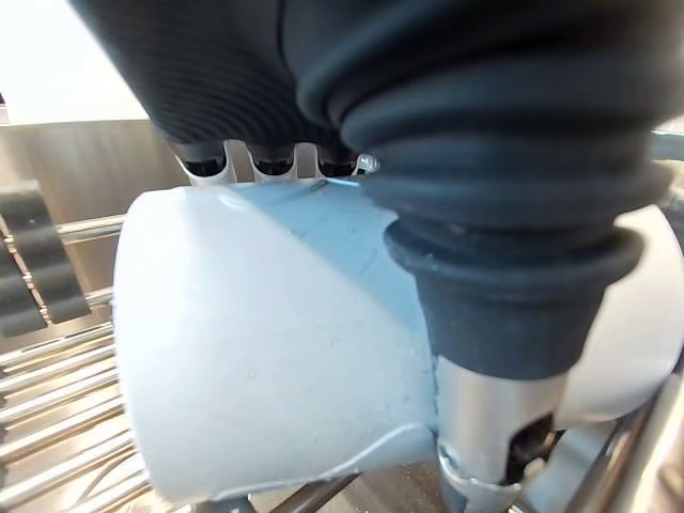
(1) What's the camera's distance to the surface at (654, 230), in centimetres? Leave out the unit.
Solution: 8.6
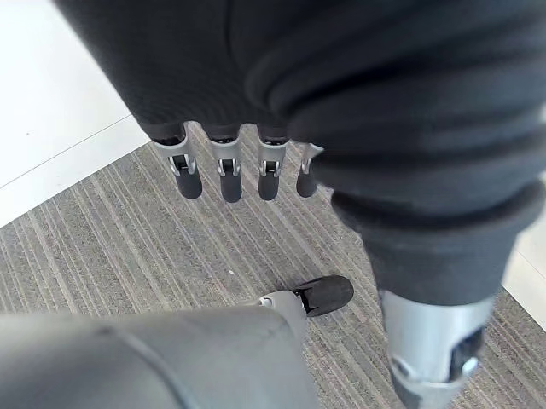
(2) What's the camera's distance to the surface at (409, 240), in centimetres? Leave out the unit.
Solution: 6.0
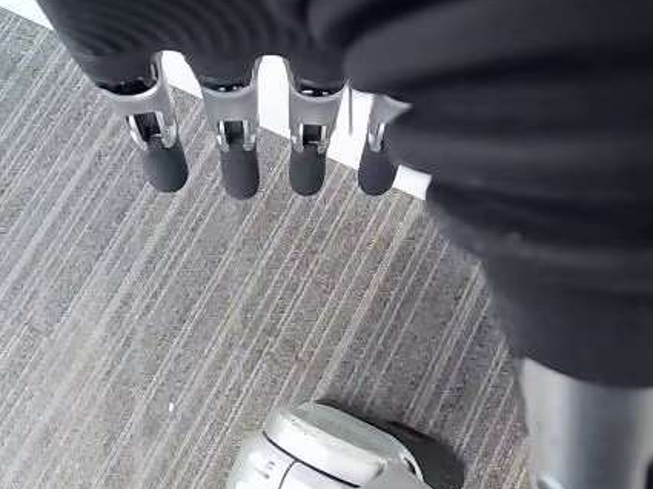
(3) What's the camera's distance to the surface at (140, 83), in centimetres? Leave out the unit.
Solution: 13.1
